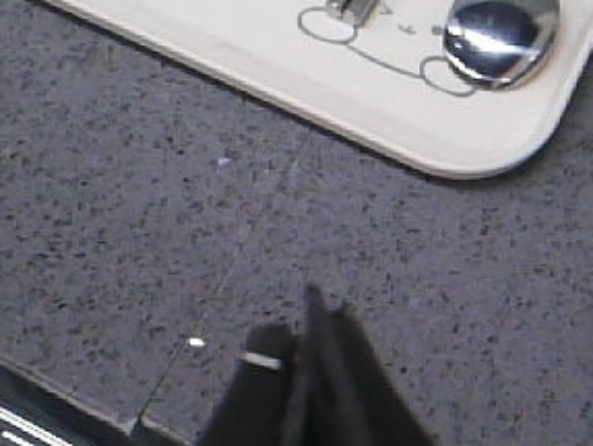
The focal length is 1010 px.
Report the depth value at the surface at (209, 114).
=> Roughly 339 millimeters.
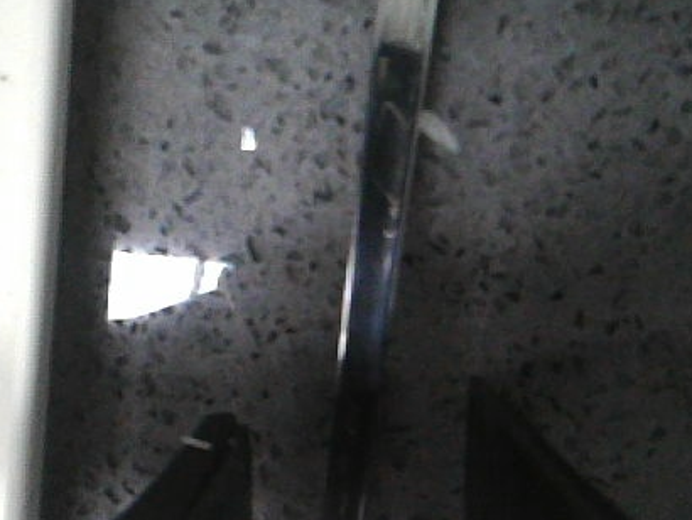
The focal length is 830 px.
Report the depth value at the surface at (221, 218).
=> Roughly 125 millimeters.
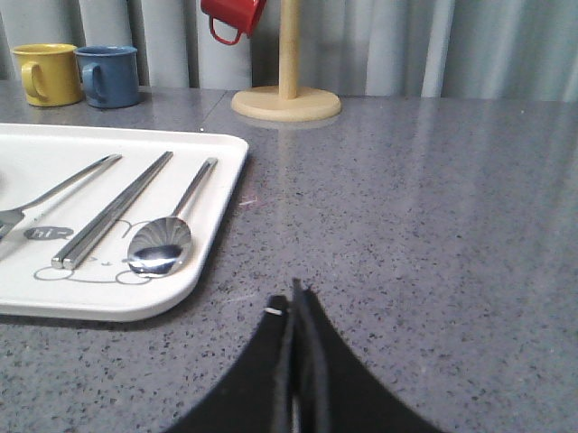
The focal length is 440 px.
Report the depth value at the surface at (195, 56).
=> Roughly 691 millimeters.
